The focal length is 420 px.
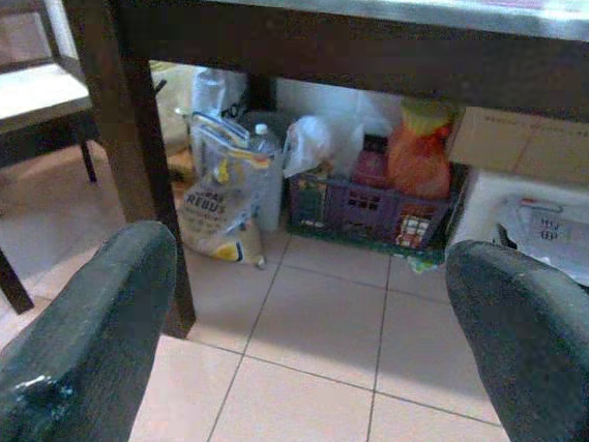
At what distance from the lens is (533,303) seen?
72 millimetres

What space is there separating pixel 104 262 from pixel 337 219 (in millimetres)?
1075

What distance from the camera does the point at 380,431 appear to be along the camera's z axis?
79.8cm

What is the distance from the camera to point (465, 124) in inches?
35.28

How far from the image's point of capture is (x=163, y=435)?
77.4 centimetres

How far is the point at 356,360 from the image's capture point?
0.902m

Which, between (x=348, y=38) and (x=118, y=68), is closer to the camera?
(x=348, y=38)

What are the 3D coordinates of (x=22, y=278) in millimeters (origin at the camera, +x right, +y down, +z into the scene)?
(-671, 143, 1012)

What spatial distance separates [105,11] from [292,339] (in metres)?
0.714

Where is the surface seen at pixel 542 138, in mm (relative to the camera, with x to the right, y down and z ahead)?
(517, -172, 876)

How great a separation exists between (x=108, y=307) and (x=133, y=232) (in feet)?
0.084

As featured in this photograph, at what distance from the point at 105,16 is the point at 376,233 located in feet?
2.764

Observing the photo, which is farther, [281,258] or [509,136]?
[281,258]

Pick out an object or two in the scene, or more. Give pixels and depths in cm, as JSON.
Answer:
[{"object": "purple crate", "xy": [371, 207], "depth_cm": 108.5}]

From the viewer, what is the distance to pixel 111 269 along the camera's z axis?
0.073 metres

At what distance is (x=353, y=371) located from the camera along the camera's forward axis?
884 mm

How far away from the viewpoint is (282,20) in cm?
42.8

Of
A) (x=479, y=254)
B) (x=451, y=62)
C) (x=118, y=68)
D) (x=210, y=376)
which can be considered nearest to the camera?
(x=479, y=254)
